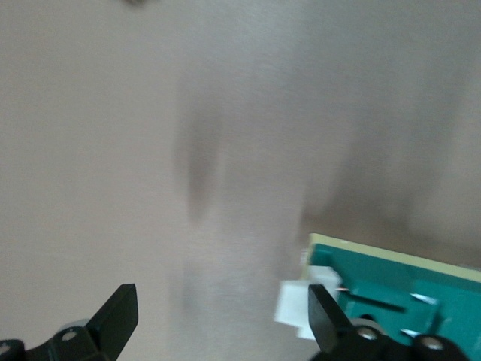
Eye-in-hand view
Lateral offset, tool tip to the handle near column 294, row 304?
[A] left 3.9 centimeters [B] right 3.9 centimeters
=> B
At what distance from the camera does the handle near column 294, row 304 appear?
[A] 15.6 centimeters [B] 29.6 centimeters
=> A
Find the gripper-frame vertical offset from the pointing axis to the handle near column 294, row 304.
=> down 0.6 centimeters
